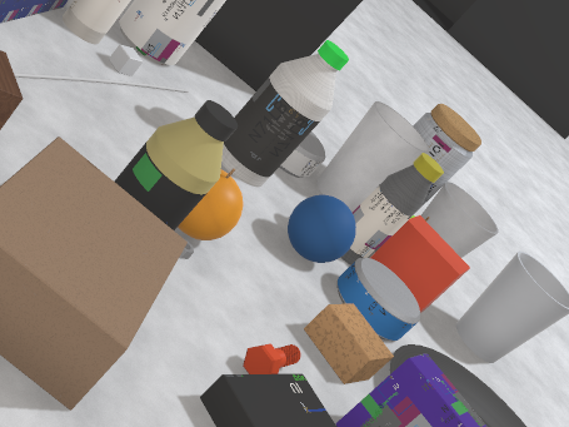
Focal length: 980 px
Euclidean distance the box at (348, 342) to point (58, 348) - 33.6 cm
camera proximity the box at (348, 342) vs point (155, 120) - the box at (348, 342)
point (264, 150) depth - 99.7 cm
